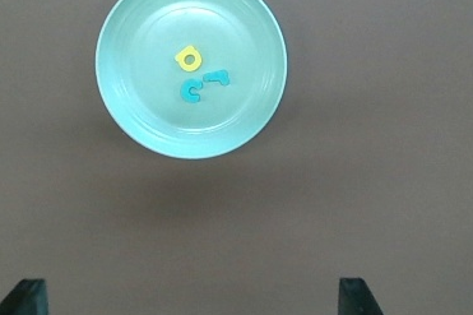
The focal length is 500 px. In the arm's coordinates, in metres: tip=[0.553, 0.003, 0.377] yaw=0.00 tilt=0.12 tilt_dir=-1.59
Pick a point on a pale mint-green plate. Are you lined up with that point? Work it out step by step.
Pale mint-green plate: at (200, 8)
Spot straight below the gripper: (217, 86)
Error right in the picture ≈ -0.016 m
Error up in the picture ≈ 0.083 m
Picture right, in the arm's axes = (cos(yaw), sin(yaw)) = (cos(0.00), sin(0.00)) = (1.000, 0.000)
Picture up, in the arm's axes = (-sin(yaw), cos(yaw)) = (0.000, 1.000)
Move = error right · picture right + error up · picture up = -0.016 · (1.000, 0.000) + 0.083 · (0.000, 1.000) = (-0.016, 0.083) m
New position = tip + move = (0.553, 0.003) + (-0.016, 0.083) = (0.537, 0.086) m
Length of the move = √((-0.016)² + 0.083²) = 0.085 m
Lined up (within 0.02 m)? 0.085 ≥ 0.02, so no
